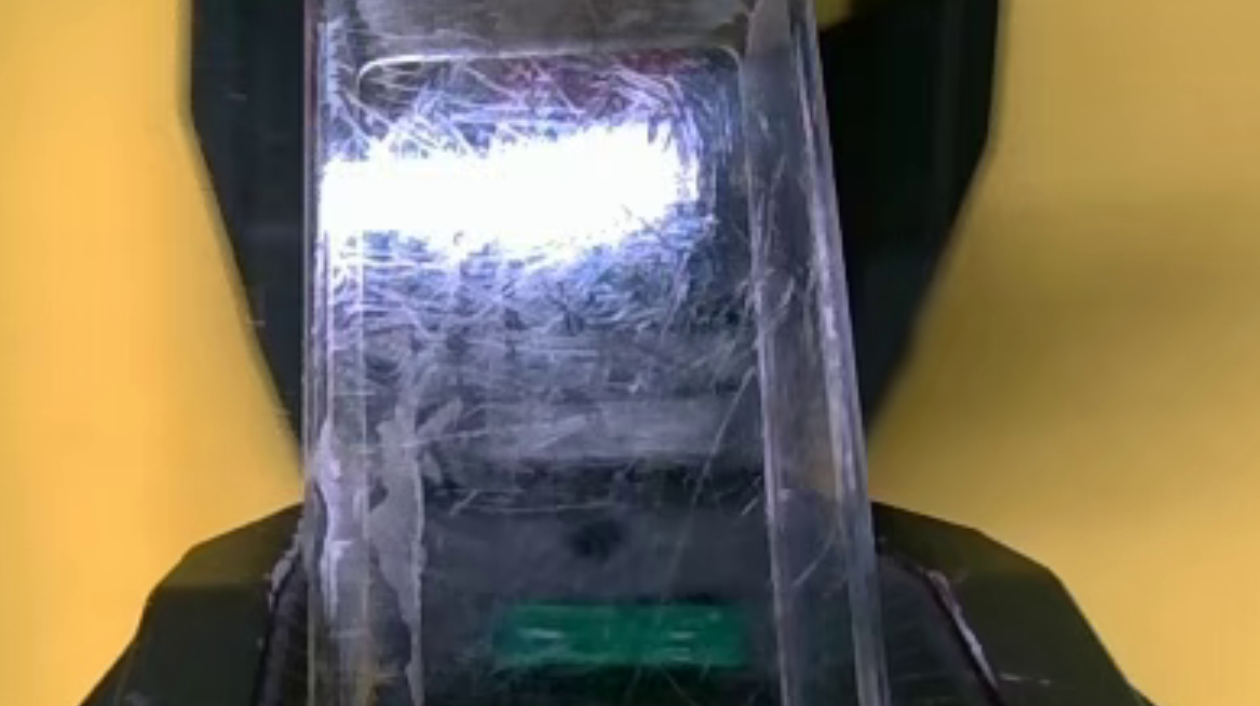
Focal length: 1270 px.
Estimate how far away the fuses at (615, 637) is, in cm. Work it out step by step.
True span ≈ 1.8 cm
Edge pixels: (493, 637), (743, 637)
Apparent span = 743 - 493 = 250 px
Distance from the camera = focal length * true span / apparent span = 1270 * 1.8 / 250 = 9.1 cm
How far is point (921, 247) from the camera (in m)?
0.12
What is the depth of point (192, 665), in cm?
7.3
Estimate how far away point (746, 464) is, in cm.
9.3
